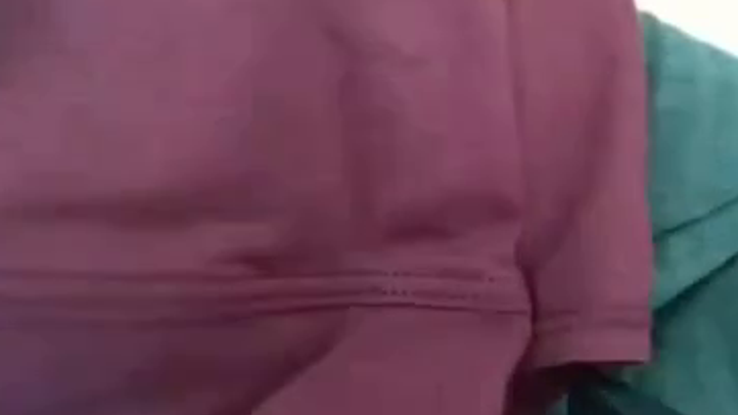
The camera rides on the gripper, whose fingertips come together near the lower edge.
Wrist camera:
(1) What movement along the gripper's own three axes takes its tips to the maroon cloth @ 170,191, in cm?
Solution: 4.4 cm to the left / 3.7 cm up / 0.5 cm back.
